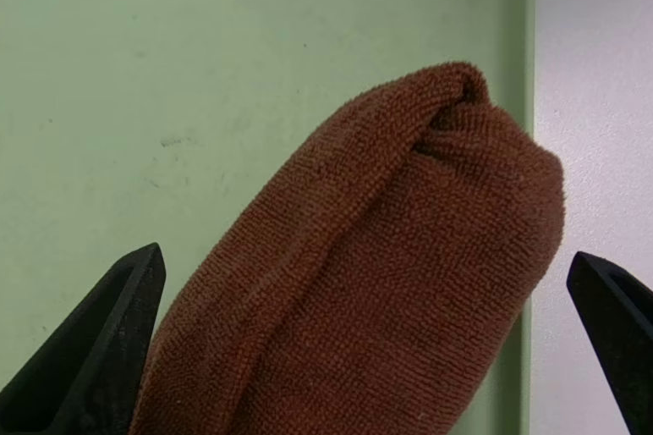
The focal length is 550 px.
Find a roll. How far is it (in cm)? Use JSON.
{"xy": [337, 330], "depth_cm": 11.0}
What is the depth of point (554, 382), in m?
0.180
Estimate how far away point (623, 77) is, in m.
0.186
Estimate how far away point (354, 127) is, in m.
0.117
